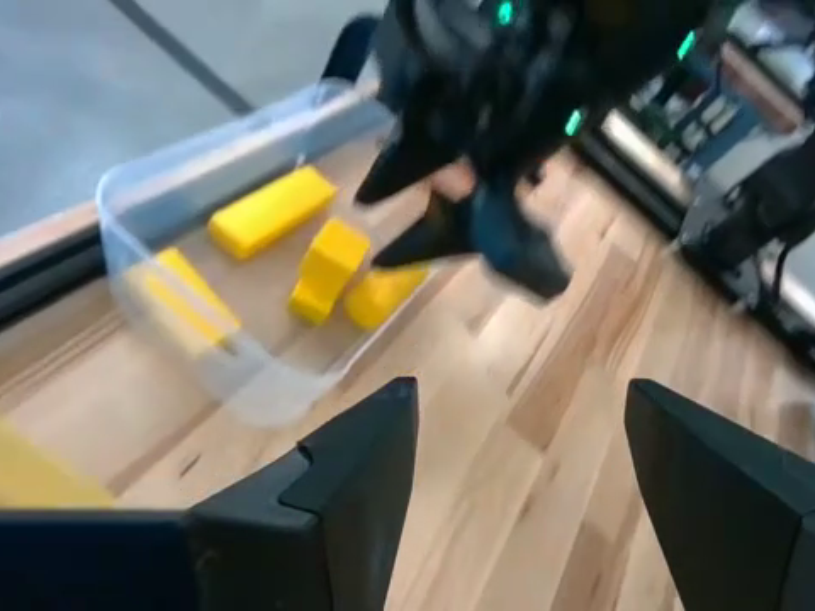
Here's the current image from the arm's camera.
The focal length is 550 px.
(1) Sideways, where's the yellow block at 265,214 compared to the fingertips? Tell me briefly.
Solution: 14.9 cm left, more or less.
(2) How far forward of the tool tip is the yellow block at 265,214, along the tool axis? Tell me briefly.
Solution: Around 25.3 cm forward.
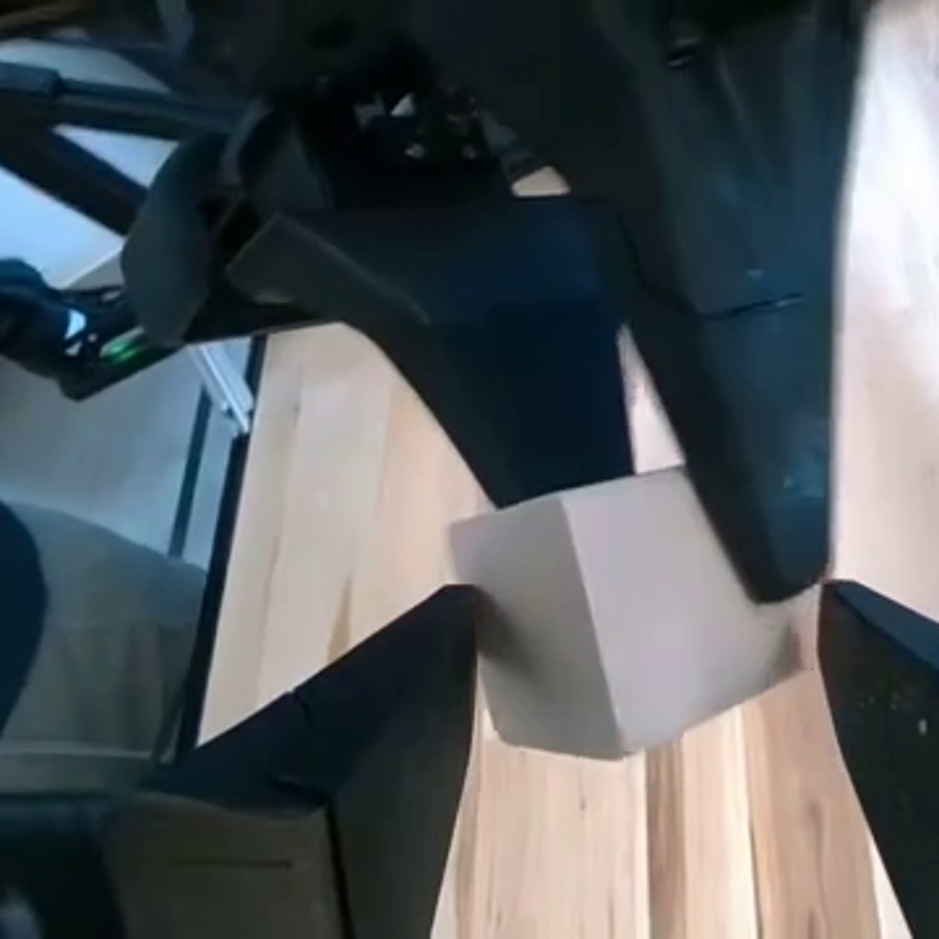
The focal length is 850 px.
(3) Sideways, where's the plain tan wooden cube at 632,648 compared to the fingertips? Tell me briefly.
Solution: 0.4 cm left, more or less.
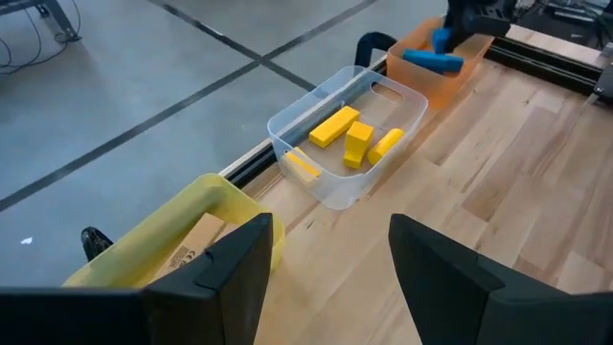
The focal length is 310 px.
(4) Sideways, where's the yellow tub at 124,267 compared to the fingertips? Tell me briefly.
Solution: 20.6 cm left, more or less.
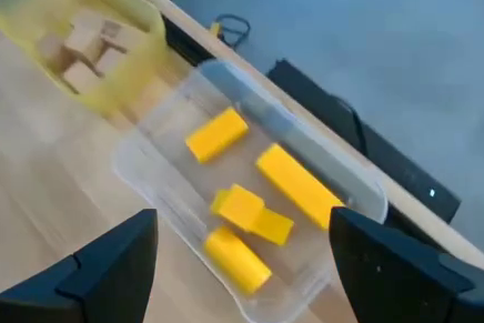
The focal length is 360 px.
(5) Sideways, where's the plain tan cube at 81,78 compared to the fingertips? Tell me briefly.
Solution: 16.6 cm left, more or less.
